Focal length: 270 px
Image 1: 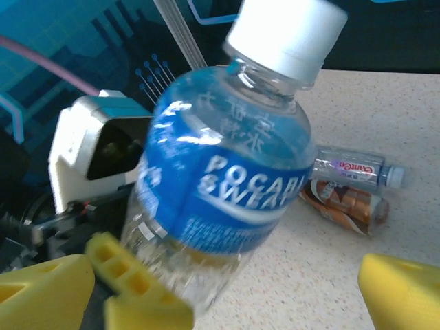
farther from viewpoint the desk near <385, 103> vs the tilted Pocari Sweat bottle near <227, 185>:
the desk
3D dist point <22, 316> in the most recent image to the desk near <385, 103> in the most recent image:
0.607 m
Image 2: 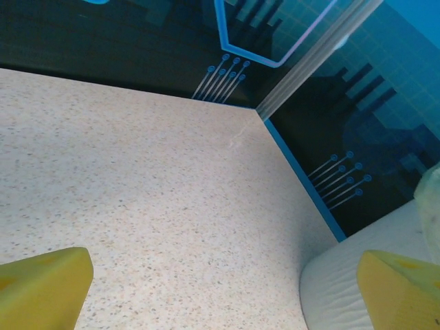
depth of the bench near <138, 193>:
0.418 m
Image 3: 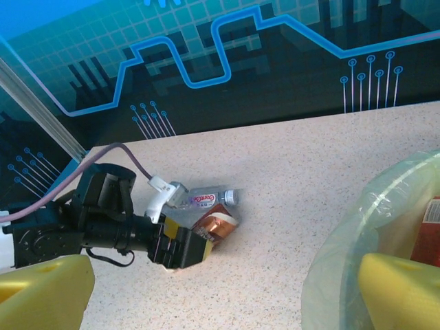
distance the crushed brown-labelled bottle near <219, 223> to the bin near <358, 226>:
0.358 m
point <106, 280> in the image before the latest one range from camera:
0.321 m
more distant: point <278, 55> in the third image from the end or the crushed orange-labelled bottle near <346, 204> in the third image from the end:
the crushed orange-labelled bottle near <346, 204> in the third image from the end
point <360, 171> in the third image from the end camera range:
0.397 m
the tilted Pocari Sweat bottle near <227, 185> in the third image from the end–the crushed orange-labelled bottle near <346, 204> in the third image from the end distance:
0.326 m
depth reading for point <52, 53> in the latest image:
0.742 m
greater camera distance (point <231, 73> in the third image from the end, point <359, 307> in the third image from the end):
point <359, 307> in the third image from the end
